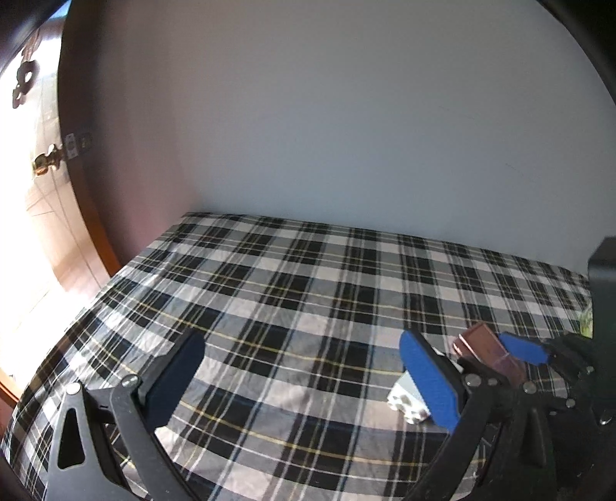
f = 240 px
For the brown box at pixel (481, 343) versus the cube at pixel (404, 397), closer to the camera is the cube.
The camera depth at the point at (474, 281) is 22.8 centimetres.
From the brown box at pixel (481, 343) to the cube at pixel (404, 397) it is 9.1 centimetres.
The distance between the lens and the point at (153, 332) is 18.5 centimetres.
The point at (452, 259) lies at a distance from the point at (429, 355) of about 24.3 centimetres.
